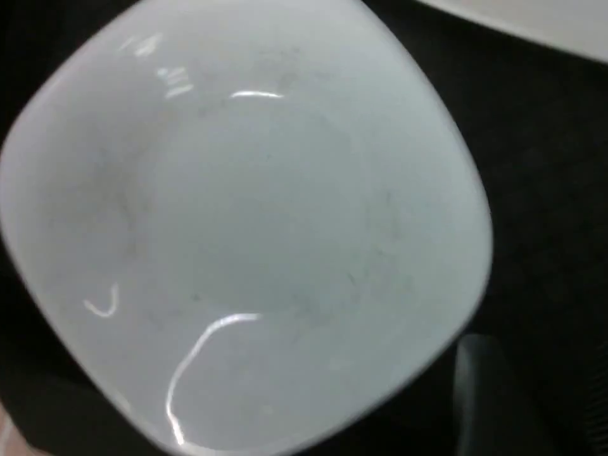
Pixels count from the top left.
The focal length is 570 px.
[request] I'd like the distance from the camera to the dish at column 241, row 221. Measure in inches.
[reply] 7.6 inches
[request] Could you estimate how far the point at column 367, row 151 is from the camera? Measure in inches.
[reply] 7.2 inches
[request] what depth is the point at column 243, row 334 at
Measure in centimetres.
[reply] 18.9 centimetres
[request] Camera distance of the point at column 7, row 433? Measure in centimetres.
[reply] 20.8 centimetres
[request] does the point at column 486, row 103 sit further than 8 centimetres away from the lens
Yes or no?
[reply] yes
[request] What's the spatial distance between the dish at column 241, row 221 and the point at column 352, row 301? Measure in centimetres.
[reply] 4.5 centimetres
